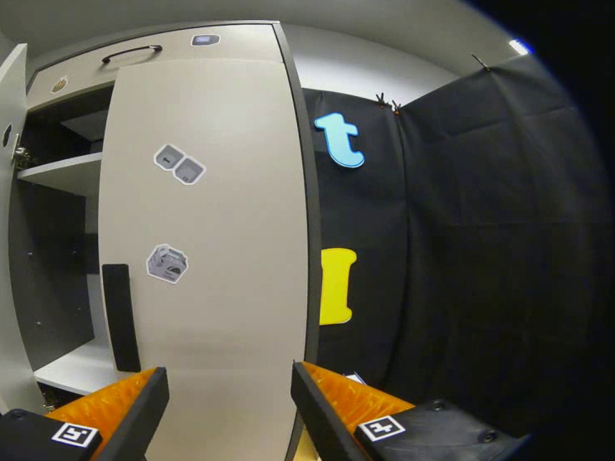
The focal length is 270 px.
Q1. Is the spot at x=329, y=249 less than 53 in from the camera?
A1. yes

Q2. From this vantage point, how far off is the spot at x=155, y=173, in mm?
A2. around 238 mm

